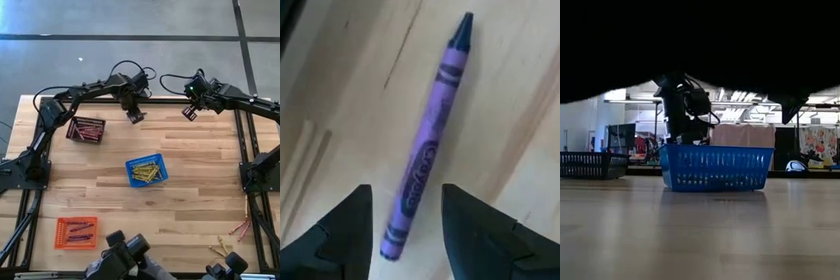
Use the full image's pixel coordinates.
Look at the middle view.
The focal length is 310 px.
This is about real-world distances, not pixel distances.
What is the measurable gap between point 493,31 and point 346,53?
51mm

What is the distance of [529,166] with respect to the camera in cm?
12.2

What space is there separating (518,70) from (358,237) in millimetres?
81

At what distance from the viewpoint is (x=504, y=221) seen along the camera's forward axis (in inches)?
3.12

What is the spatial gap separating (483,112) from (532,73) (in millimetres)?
22

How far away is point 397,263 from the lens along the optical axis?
0.122 m

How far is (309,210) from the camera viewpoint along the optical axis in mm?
113

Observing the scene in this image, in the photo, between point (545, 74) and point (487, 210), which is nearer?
point (487, 210)

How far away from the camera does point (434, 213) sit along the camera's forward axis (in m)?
0.120

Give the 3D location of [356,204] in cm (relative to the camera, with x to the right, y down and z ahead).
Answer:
(-1.8, 1.8, 8.5)

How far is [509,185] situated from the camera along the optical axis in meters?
0.122

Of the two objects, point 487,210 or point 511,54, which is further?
point 511,54

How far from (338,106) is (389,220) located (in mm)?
46

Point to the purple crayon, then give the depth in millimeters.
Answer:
[422,153], 114 millimeters

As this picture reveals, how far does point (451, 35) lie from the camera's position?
11.0 centimetres

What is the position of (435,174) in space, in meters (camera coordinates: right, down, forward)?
(0.005, 0.013, 0.118)

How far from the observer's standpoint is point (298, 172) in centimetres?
11.1
